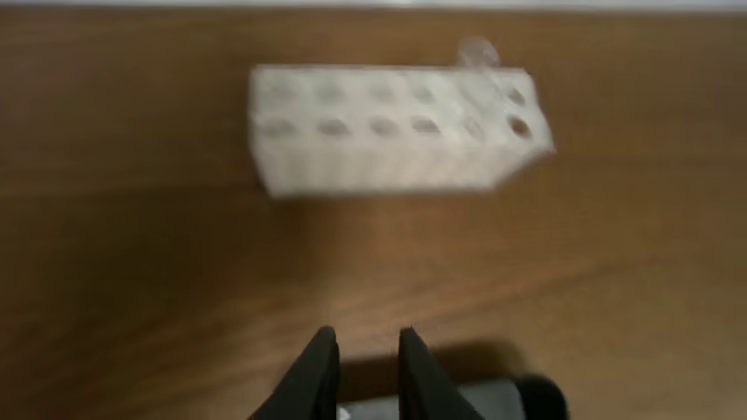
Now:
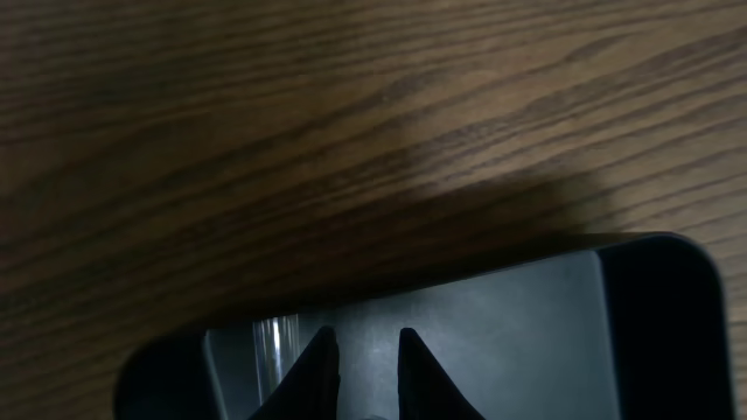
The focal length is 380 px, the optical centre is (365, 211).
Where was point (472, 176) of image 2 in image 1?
[448, 339]
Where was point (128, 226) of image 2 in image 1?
[262, 353]
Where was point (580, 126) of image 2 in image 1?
[504, 316]
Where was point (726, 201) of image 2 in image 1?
[583, 363]
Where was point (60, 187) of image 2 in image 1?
[229, 327]
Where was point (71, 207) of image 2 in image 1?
[233, 339]
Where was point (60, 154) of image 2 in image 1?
[233, 309]
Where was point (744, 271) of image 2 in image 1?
[599, 406]
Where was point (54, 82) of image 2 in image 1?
[239, 272]
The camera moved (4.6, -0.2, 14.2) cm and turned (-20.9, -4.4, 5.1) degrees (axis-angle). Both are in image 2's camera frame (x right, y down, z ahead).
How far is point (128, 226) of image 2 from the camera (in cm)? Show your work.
In image 1: (262, 353)
Lens distortion: small
With the camera's turn undone = (262, 353) rotated by (20.9, 4.4, -5.1) degrees = (305, 214)
Shift in x = 305 − 128 = 177 px
Pixels from centre = 305 − 365 = -60 px
Depth = (focal length × move right − pixels from centre × move ahead) / shift = (380 × 4.6 − (-60) × 14.2) / 177 = (1748 − (-852)) / 177 = 2600 / 177 = 14.7 cm
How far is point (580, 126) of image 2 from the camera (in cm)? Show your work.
In image 1: (504, 316)
Lens distortion: small
With the camera's turn undone = (504, 316) rotated by (20.9, 4.4, -5.1) degrees = (537, 162)
Shift in x = 537 − 580 = -43 px
Pixels from centre = 537 − 365 = 172 px
Depth = (focal length × move right − pixels from centre × move ahead) / shift = (380 × 4.6 − 172 × 14.2) / (-43) = (1748 − 2442.4) / (-43) = -694.4 / (-43) = 16.1 cm
